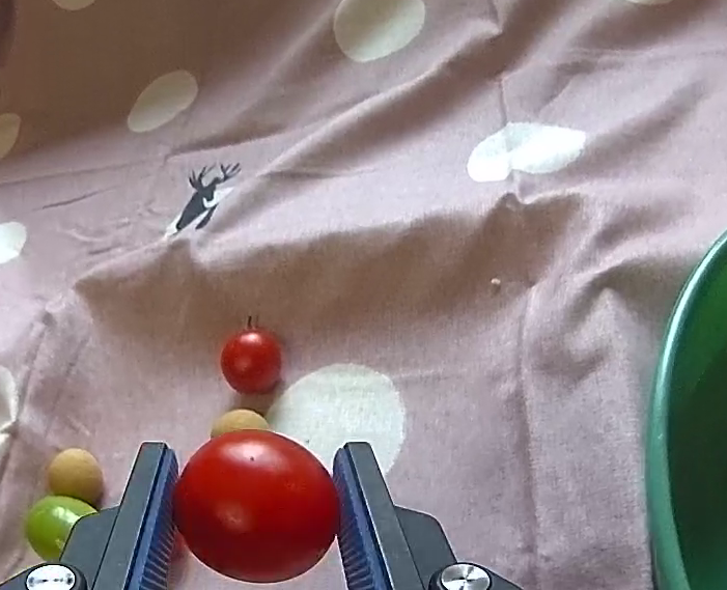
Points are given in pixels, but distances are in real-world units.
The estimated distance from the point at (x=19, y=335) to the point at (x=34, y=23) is 0.376m.
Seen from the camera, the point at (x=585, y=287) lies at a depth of 0.234m.
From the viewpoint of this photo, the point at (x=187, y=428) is 0.289m away.
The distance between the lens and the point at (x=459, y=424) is 0.249m.
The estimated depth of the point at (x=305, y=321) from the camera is 0.298m.
